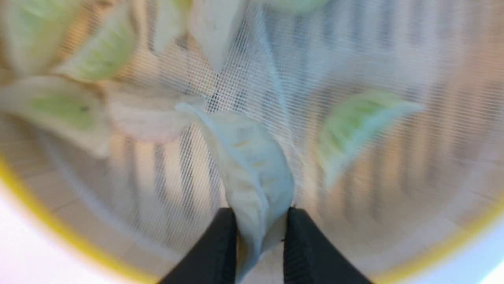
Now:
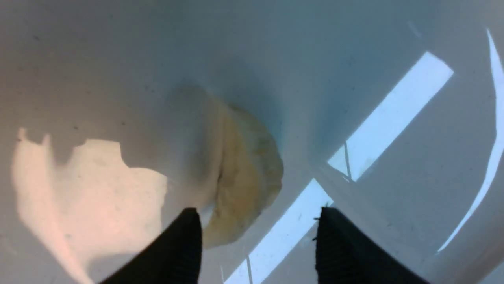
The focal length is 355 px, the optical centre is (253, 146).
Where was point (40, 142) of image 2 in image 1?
out of view
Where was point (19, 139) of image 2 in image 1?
out of view
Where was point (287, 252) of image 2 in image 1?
out of view
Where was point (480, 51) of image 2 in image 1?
out of view
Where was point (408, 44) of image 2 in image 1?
out of view
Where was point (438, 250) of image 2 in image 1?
out of view
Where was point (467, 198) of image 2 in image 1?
out of view
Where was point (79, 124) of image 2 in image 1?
out of view
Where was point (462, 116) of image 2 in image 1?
out of view
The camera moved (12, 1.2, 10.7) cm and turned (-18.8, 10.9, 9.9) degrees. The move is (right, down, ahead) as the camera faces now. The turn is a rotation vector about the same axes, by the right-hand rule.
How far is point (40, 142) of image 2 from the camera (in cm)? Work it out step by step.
Match in image 1: out of view, so can't triangulate
Depth by eye ≈ 12.0 cm
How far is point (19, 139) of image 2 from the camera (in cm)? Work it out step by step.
Match in image 1: out of view, so can't triangulate
Depth by eye ≈ 11.7 cm
